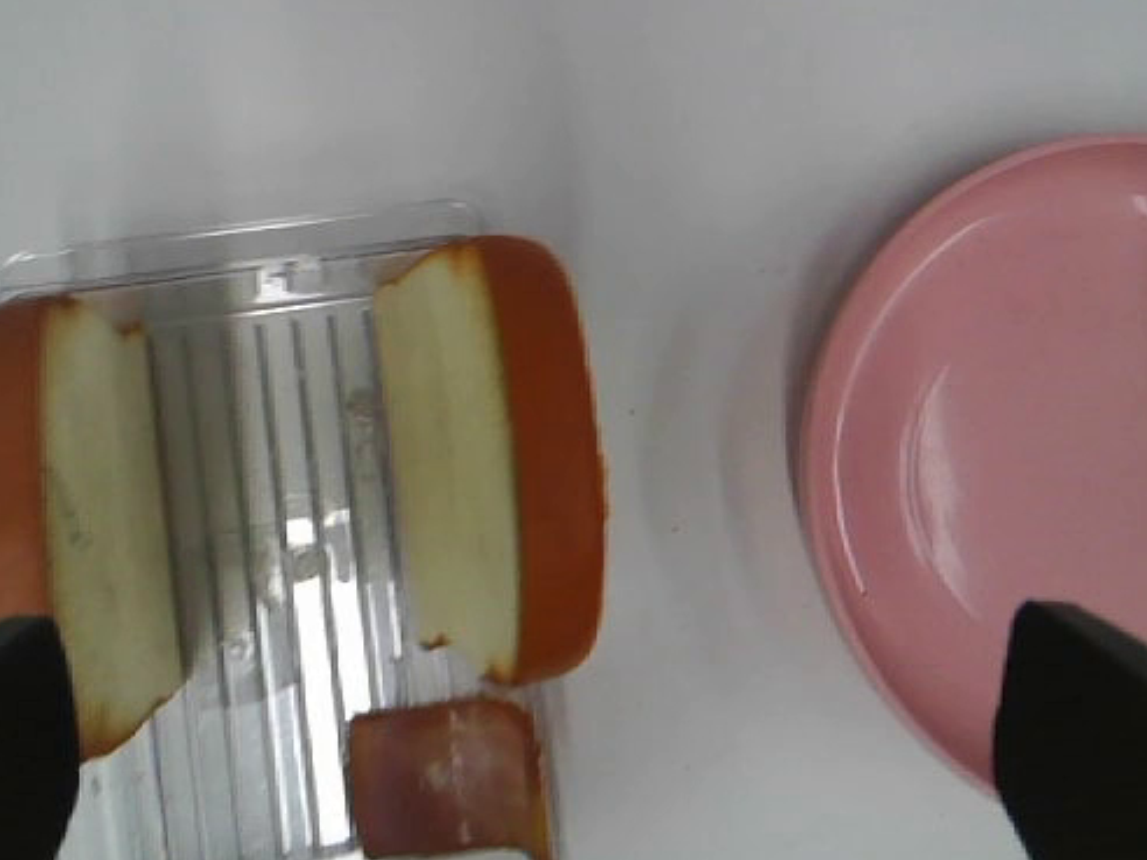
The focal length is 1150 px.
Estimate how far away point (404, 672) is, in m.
0.359
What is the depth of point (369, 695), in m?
0.357
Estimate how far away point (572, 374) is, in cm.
23.4
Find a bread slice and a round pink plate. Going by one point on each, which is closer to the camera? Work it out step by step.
Bread slice: at (497, 464), depth ≈ 23.4 cm
Round pink plate: at (1045, 416), depth ≈ 37.2 cm
Compare the depths: 23.4 < 37.2
Answer: bread slice
